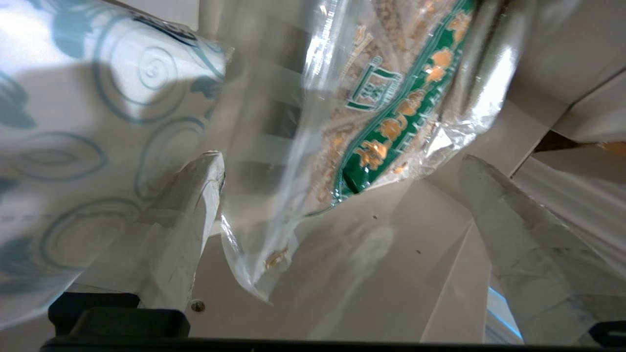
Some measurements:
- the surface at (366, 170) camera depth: 246 millimetres
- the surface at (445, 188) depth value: 655 millimetres
